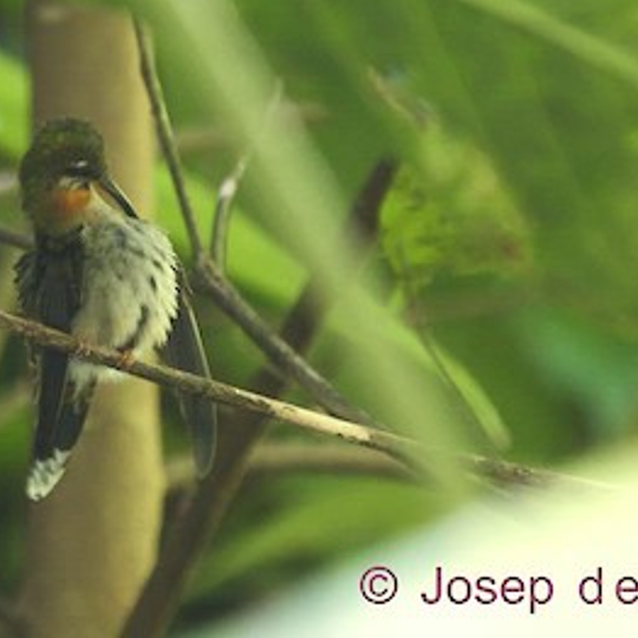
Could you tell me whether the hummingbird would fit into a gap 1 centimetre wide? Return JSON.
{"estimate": false}
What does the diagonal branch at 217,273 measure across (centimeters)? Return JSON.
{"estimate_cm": 0.5}
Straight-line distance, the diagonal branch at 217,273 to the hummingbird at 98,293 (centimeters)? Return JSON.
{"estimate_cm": 6.1}
